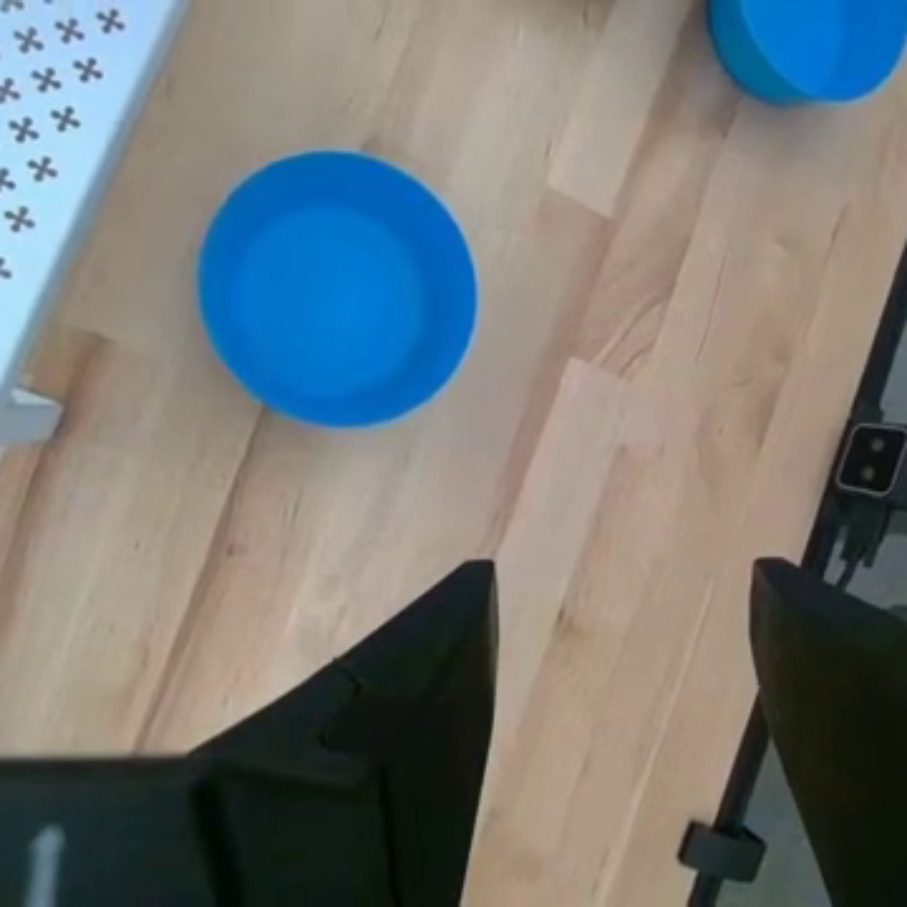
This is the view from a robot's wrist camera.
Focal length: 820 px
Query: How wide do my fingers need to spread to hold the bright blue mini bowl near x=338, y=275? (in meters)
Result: 0.120 meters
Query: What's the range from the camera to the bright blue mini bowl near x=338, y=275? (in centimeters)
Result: 39.5 centimeters
